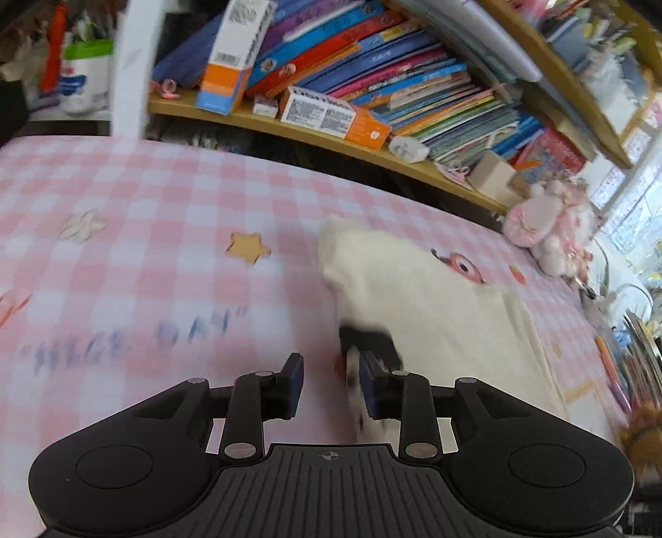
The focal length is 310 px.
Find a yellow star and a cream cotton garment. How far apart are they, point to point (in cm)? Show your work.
Yellow star: pixel (247, 247), depth ≈ 23.2 cm
Cream cotton garment: pixel (451, 327), depth ≈ 23.4 cm
Difference across the image ≈ 17.4 cm
Depth difference = 23.4 − 23.2 = 0.2 cm
Total distance = √(difference across the image² + depth difference²) = √(17.4² + 0.2²) = 17.4 cm
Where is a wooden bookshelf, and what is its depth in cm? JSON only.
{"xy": [185, 107], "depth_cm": 27.8}
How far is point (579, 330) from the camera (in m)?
0.41
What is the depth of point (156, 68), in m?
0.28
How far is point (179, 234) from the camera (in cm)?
21.3
